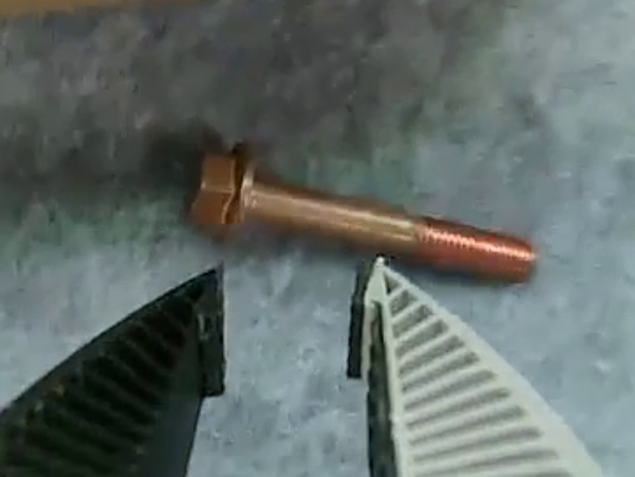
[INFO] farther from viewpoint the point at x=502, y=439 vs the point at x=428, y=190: the point at x=428, y=190
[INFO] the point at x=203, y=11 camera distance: 6.0 inches
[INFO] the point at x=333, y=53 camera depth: 6.3 inches
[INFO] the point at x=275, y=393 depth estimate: 6.5 inches
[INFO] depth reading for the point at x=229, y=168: 5.9 inches
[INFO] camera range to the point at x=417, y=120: 6.5 inches
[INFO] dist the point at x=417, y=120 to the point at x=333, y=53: 0.9 inches
